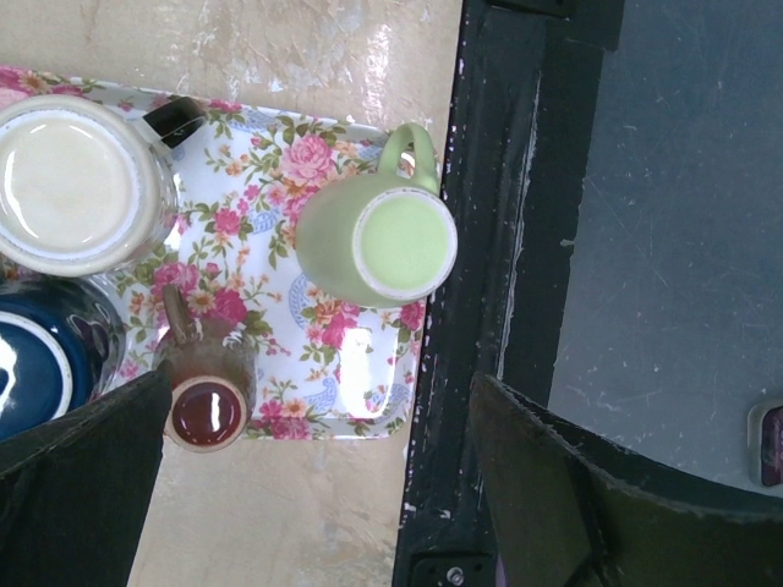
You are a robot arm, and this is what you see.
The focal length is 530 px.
- Suppose the planner mirrors the frame horizontally. Which side, left or right, holds the cream mug at <71, 192>?
= right
- To push the green mug at <377, 239> toward the dark blue mug at <10, 351>, should I put my hand on the left or right side of the green mug at <377, 239>, as seen from the camera?
= right
- Suppose the image were accidentally flipped horizontally. Would the dark blue mug at <10, 351> then show up to the left or right of the green mug at <377, 239>?
= right
- Trimming the image from the bottom edge upward, which of the green mug at <377, 239> or the dark blue mug at <10, 351> stays visible longer?
= the green mug
